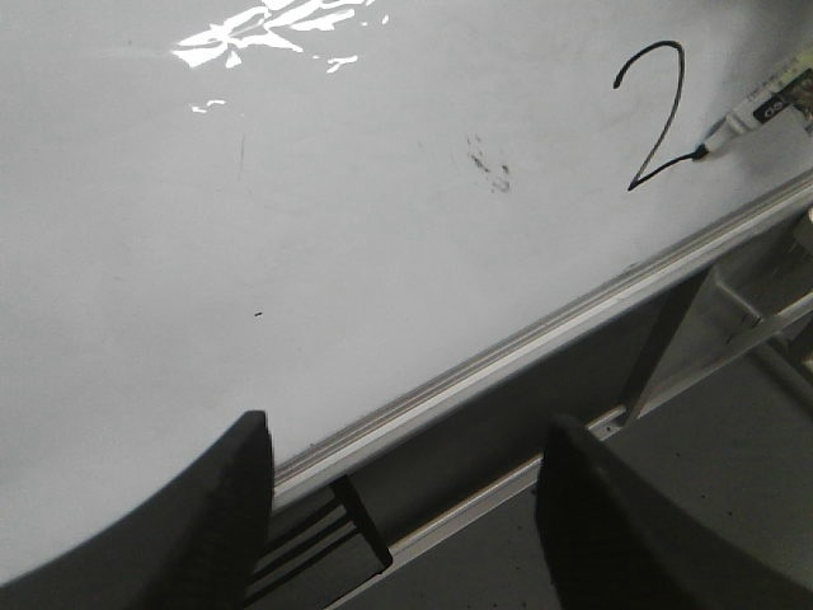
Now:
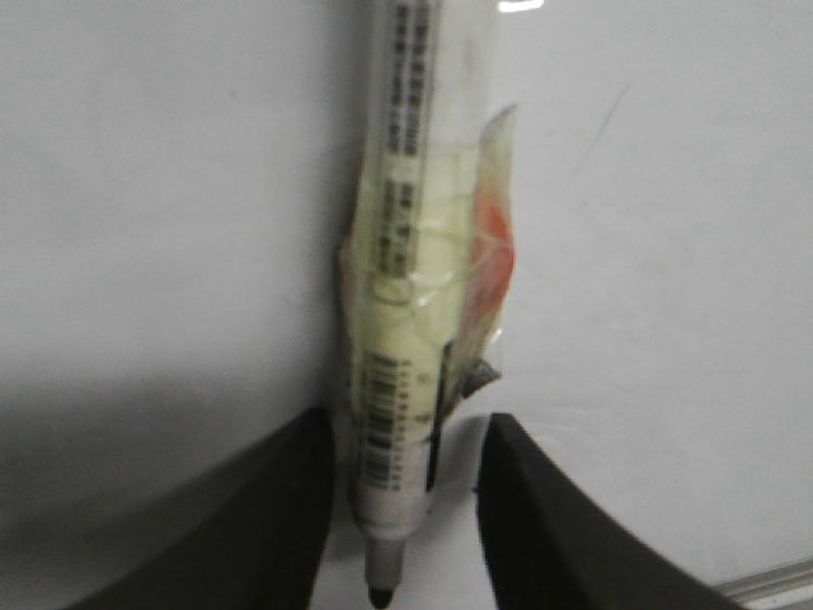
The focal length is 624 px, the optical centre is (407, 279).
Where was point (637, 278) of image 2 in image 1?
[294, 220]
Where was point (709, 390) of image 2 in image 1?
[365, 267]
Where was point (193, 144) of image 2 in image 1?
[45, 215]
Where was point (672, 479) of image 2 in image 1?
[371, 321]
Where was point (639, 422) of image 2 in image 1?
[335, 293]
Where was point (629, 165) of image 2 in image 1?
[262, 169]
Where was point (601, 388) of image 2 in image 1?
[304, 280]
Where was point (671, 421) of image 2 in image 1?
[353, 288]
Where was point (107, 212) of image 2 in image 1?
[14, 257]
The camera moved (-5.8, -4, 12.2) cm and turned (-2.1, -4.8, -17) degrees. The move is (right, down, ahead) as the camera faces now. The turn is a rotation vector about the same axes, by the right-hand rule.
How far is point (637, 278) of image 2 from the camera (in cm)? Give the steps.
In image 1: (294, 220)
Lens distortion: small
Corrected for the turn = (294, 220) rotated by (2.1, 4.8, 17) degrees = (371, 175)
Parallax in x = 371 - 637 = -266 px
Pixels from centre = 371 - 407 = -36 px
Depth = (focal length * move right - pixels from centre * move ahead) / parallax = (624 * (-5.8) - (-36) * 12.2) / (-266) = (-3619.2 - (-439.2)) / (-266) = -3180 / (-266) = 12.0 cm
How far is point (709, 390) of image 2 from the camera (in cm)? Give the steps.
In image 1: (365, 267)
Lens distortion: small
Corrected for the turn = (365, 267) rotated by (2.1, 4.8, 17) degrees = (425, 240)
Parallax in x = 425 - 709 = -284 px
Pixels from centre = 425 - 407 = 18 px
Depth = (focal length * move right - pixels from centre * move ahead) / parallax = (624 * (-5.8) - 18 * 12.2) / (-284) = (-3619.2 - 219.6) / (-284) = -3838.8 / (-284) = 13.5 cm
